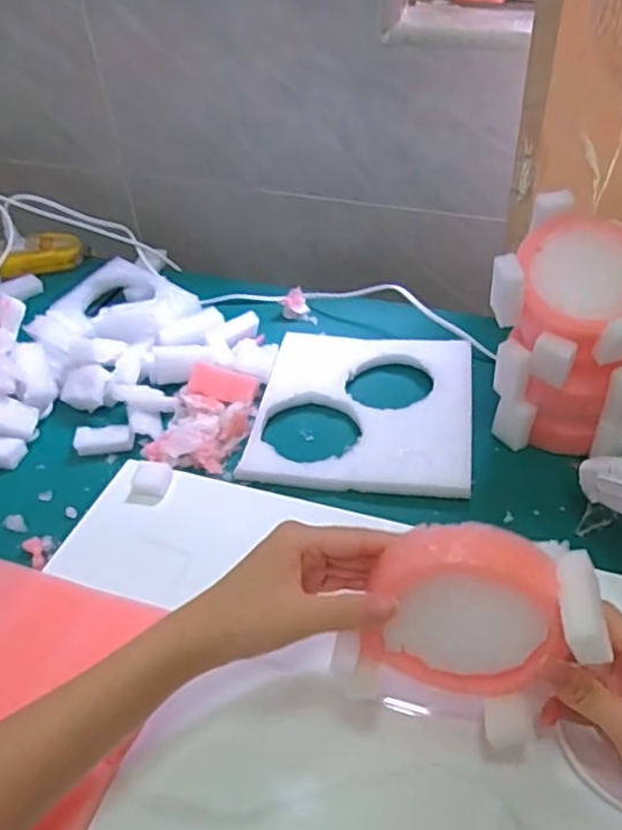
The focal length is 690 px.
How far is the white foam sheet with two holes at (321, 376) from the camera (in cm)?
57.9
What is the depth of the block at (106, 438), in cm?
55.9
